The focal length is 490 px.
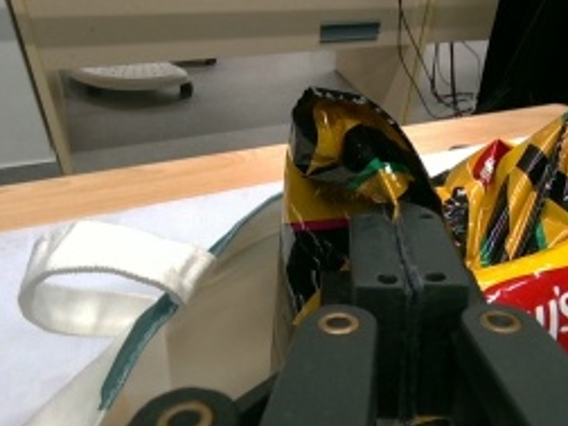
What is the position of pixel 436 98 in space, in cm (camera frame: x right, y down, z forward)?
(58.5, -44.1, 182.6)

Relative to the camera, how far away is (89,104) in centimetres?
186.4

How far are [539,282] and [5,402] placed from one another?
0.293 metres

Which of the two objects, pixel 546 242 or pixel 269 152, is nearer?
pixel 546 242

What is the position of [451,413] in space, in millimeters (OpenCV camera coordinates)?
(28, 34, 79)

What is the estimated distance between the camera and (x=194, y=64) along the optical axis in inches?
86.14

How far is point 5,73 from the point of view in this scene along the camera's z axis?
1281mm

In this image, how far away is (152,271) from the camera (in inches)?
7.31

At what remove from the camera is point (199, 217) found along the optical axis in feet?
1.390

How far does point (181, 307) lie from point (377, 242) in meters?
0.116

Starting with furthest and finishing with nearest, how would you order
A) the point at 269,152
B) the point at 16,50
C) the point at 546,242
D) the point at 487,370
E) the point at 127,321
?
the point at 16,50
the point at 269,152
the point at 127,321
the point at 546,242
the point at 487,370

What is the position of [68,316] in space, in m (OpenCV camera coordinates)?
(-0.103, 0.050, 0.248)

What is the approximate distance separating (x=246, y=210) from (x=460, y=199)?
288 millimetres

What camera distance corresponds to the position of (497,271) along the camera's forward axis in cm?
10.1

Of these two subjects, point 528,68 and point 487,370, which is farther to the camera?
point 528,68

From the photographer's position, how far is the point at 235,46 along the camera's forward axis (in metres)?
1.476

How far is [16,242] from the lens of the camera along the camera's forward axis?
389 millimetres

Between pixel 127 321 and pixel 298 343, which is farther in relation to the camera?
pixel 127 321

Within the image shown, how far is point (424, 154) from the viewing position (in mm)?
551

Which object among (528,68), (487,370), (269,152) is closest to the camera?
(487,370)

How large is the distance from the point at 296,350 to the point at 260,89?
204.9 cm

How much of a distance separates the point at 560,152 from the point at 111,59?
1.408m
